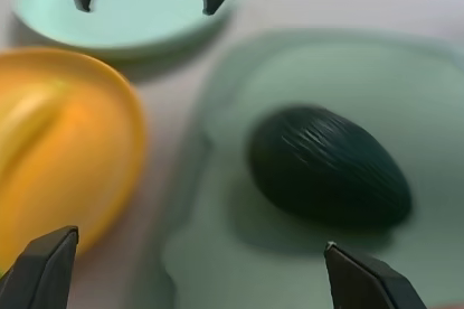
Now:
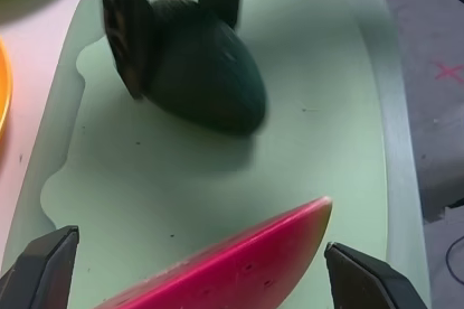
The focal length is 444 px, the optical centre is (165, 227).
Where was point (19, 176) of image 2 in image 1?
[142, 230]
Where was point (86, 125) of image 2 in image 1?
[212, 187]
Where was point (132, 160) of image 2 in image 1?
[257, 228]
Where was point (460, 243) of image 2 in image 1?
out of view
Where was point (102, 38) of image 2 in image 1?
[232, 104]
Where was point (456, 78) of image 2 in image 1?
out of view
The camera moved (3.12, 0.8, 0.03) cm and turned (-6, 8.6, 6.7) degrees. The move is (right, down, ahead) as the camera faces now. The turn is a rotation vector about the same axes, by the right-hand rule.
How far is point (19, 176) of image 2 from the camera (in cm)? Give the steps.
Match in image 1: (142, 230)
Lens distortion: small
With the camera's turn undone = (142, 230) rotated by (6, -8.6, -6.7) degrees = (72, 190)
Shift in x = 72 - 19 = 53 px
Pixels from centre = 72 - 165 = -93 px
Depth = (focal length · move right - pixels from centre · move ahead) / shift = (444 · 3.12 - (-93) · 0.03) / 53 = (1385.28 - (-2.79)) / 53 = 1388.07 / 53 = 26.2 cm
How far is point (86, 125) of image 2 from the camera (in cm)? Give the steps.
Match in image 1: (212, 187)
Lens distortion: small
With the camera's turn undone = (212, 187) rotated by (6, -8.6, -6.7) degrees = (138, 138)
Shift in x = 138 - 86 = 52 px
Pixels from centre = 138 - 165 = -27 px
Depth = (focal length · move right - pixels from centre · move ahead) / shift = (444 · 3.12 - (-27) · 0.03) / 52 = (1385.28 - (-0.81)) / 52 = 1386.09 / 52 = 26.7 cm
